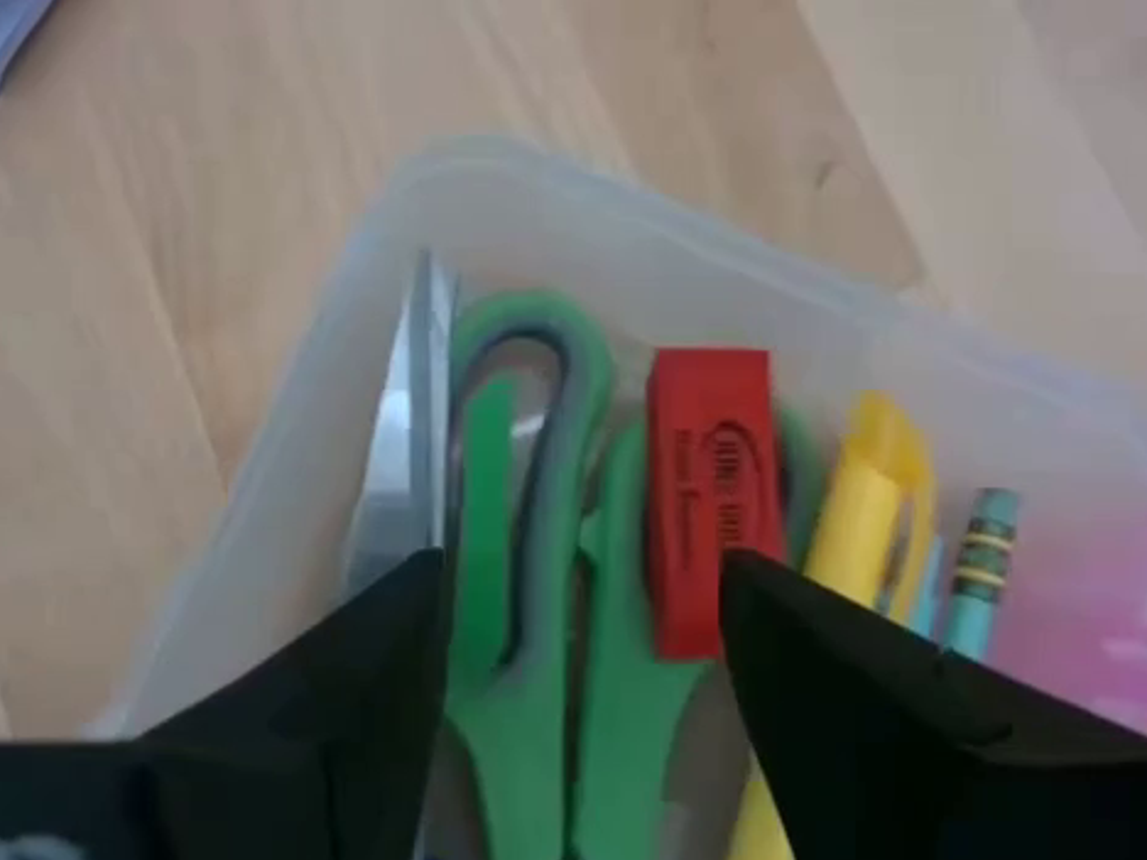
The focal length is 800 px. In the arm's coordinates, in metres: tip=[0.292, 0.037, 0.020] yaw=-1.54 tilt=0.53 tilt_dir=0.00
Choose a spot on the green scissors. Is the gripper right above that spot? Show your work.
Green scissors: pixel (540, 528)
Where the gripper would land: (570, 577)
Error right in the picture: about -0.005 m
Error up in the picture: about 0.008 m
Picture right, in the arm's axes = (cos(yaw), sin(yaw)) = (cos(-1.54), sin(-1.54)) = (0.031, -1.000)
Picture up, in the arm's axes = (-sin(yaw), cos(yaw)) = (1.000, 0.031)
Move = error right * picture right + error up * picture up = -0.005 * (0.031, -1.000) + 0.008 * (1.000, 0.031) = (0.008, 0.005) m
New position = tip + move = (0.292, 0.037) + (0.008, 0.005) = (0.300, 0.042) m
Distance to move = sqrt(0.008^2 + 0.005^2) = 0.009 m
Lined up (within 0.02 m)? 0.009 < 0.02, so yes
